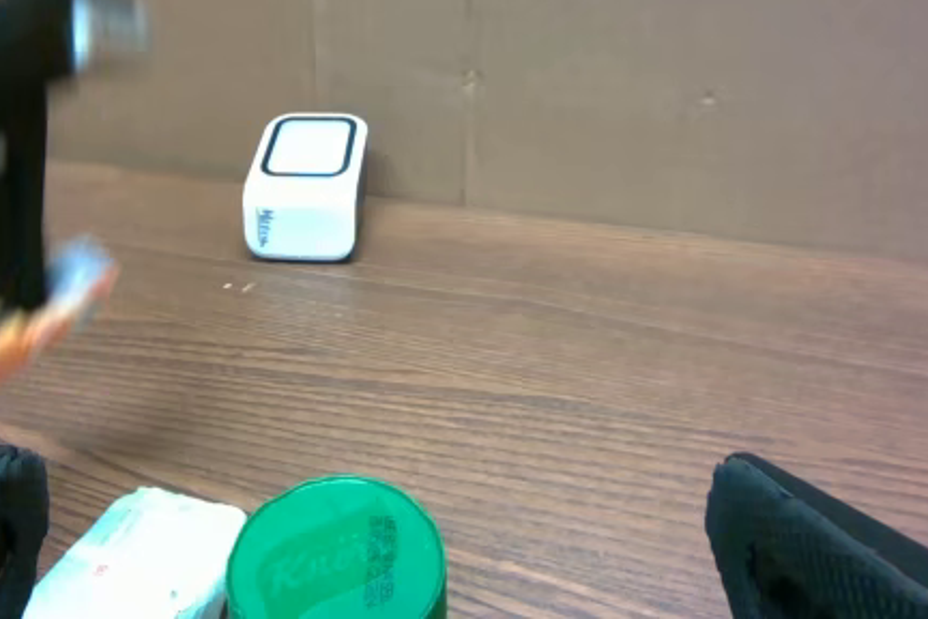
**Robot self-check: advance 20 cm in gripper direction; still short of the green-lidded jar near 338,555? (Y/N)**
N.

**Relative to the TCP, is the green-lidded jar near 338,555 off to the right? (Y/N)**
N.

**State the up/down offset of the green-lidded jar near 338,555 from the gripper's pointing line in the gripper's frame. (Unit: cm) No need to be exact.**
Down by 10 cm.

